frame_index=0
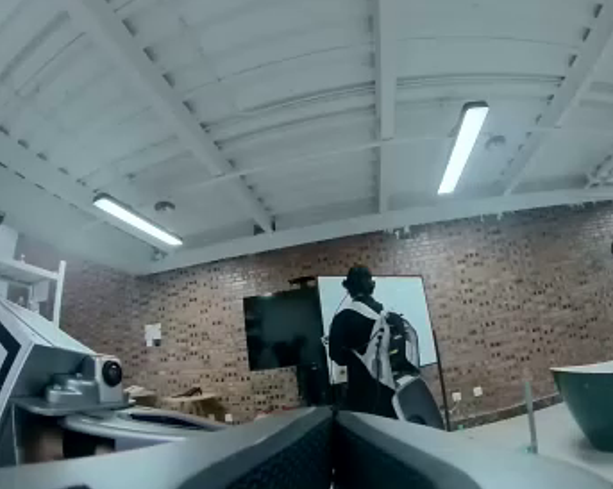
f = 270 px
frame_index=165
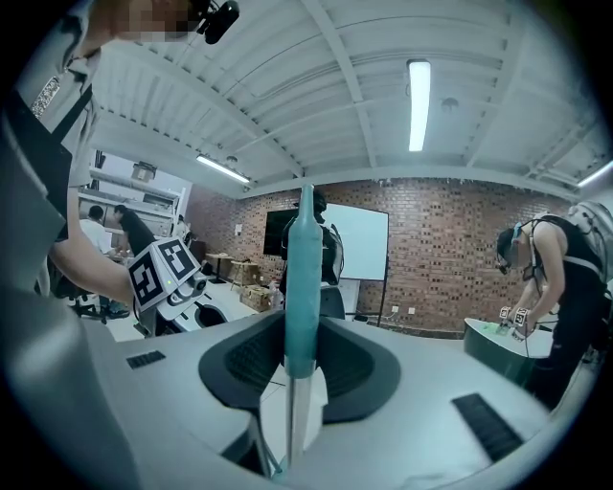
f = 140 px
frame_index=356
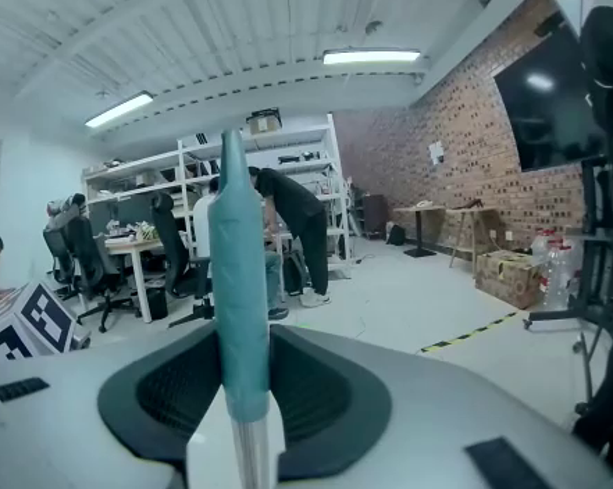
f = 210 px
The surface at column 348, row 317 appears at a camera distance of one hundred seventy-three centimetres.
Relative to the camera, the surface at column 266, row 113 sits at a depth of two hundred twenty-three centimetres.
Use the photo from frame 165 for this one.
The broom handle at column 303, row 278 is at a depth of eight centimetres.
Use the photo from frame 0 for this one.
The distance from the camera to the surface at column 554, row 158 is two hundred fifty-two centimetres.
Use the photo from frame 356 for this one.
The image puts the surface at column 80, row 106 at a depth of one hundred forty-two centimetres.
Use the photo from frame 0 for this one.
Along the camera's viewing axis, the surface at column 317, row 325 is two hundred twenty-five centimetres out.
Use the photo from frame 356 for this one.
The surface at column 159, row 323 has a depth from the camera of one hundred fifty-two centimetres.
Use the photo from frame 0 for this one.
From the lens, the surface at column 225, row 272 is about three hundred fifty centimetres away.
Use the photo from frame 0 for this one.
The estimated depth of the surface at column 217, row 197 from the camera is three hundred two centimetres.
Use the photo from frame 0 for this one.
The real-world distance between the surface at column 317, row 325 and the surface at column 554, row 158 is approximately three hundred forty-nine centimetres.
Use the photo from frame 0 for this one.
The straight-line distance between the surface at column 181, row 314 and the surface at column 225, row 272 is eighty-six centimetres.
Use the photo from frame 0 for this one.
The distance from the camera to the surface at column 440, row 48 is one hundred fifty-five centimetres.
